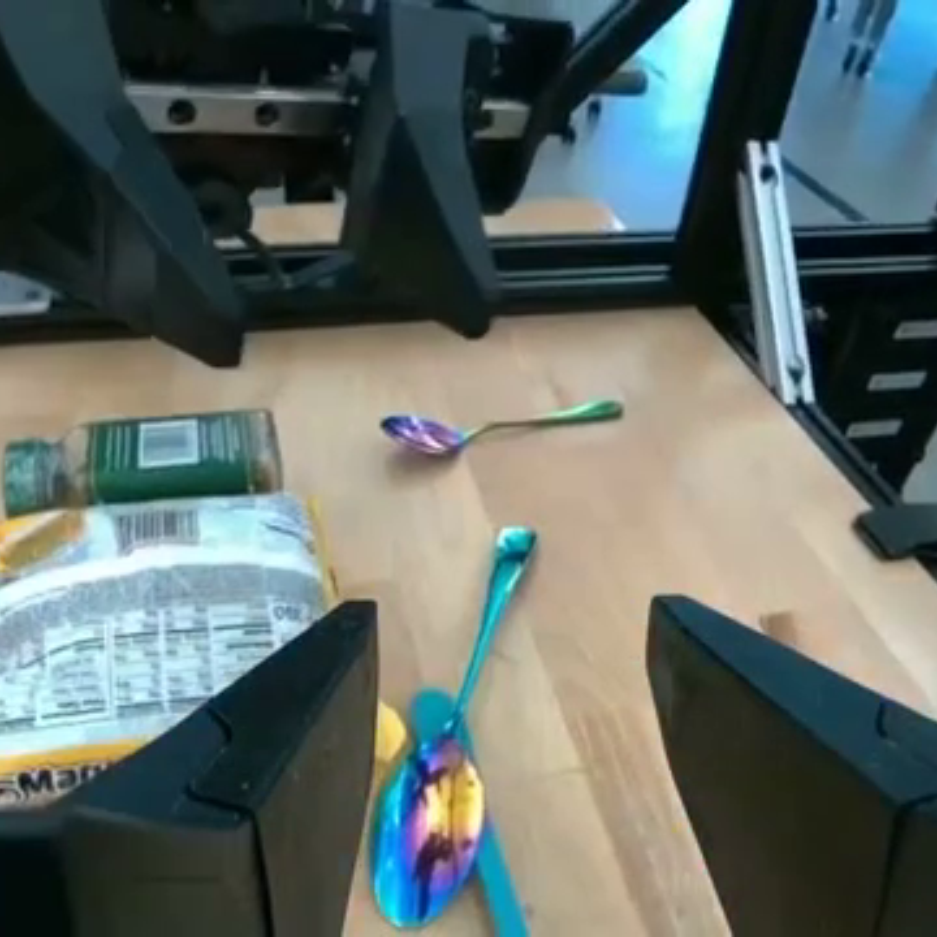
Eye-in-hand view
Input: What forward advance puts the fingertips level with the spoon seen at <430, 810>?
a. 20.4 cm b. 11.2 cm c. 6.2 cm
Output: b
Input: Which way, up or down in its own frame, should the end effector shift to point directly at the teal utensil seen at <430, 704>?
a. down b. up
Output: a
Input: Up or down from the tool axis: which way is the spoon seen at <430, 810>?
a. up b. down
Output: b
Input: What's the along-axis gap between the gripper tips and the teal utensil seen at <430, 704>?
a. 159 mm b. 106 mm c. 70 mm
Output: a
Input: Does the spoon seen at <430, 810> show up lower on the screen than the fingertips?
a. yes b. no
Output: a
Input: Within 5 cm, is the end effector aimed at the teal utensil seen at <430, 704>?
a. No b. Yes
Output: a
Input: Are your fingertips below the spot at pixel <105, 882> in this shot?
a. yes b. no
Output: b
